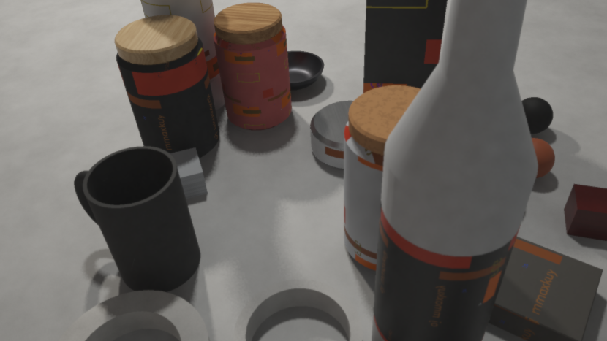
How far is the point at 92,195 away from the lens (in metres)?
0.40

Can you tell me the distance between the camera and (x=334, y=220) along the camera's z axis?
0.49 m

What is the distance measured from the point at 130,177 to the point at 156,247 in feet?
0.23

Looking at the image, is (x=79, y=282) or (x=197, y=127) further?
(x=197, y=127)

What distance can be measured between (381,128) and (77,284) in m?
0.29

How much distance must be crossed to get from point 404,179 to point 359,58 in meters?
0.49

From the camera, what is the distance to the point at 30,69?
2.419 ft

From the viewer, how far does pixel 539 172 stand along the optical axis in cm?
49.9

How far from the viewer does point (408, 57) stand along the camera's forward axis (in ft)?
1.78

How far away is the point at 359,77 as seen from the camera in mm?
678

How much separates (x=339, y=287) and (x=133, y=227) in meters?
0.17

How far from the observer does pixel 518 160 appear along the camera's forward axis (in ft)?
0.79

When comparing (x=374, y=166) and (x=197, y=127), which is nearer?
(x=374, y=166)

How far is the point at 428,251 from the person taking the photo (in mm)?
268

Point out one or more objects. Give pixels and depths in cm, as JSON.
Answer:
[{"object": "ball", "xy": [537, 114], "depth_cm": 54.6}, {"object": "box", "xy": [545, 296], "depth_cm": 38.8}, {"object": "block", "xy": [591, 212], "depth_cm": 44.2}]

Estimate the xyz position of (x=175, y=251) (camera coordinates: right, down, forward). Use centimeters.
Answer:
(-10.2, 6.5, 41.9)

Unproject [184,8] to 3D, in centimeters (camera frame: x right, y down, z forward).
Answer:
(-12.4, -16.9, 54.3)

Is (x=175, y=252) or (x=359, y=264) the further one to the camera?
(x=359, y=264)
